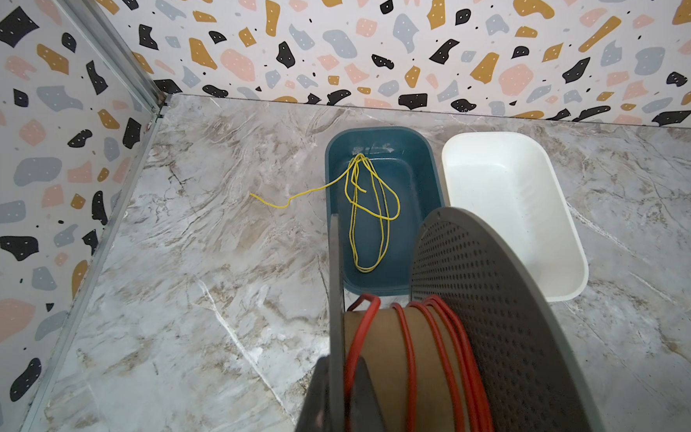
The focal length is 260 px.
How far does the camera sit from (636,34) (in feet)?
1.326

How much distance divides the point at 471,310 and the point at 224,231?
39.1 centimetres

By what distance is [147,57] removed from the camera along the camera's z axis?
1.591 feet

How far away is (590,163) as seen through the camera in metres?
0.479

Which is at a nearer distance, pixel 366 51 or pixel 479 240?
pixel 479 240

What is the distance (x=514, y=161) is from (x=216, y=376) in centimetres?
54.5

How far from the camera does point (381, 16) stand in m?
0.405

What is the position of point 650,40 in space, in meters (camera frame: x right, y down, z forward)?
(0.460, -0.247, 0.410)

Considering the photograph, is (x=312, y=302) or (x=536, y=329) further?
(x=312, y=302)

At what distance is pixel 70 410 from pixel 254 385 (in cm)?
23.3

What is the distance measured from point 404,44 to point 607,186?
42.0cm

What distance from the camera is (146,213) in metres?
0.430

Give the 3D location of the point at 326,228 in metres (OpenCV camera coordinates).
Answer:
(-0.031, 0.020, 0.422)

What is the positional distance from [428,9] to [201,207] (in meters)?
0.449

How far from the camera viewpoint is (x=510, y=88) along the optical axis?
49.4 cm

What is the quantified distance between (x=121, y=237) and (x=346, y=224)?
1.170ft

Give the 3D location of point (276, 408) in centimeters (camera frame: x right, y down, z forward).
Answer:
(-8.7, 23.0, 32.6)

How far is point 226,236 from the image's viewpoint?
41.5 cm

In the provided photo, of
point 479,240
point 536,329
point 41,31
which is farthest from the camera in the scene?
point 41,31

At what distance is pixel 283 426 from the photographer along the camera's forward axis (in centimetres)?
31.8

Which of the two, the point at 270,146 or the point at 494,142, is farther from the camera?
the point at 270,146

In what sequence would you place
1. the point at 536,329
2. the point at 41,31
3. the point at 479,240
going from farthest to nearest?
the point at 41,31 > the point at 479,240 > the point at 536,329

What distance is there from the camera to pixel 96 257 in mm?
453
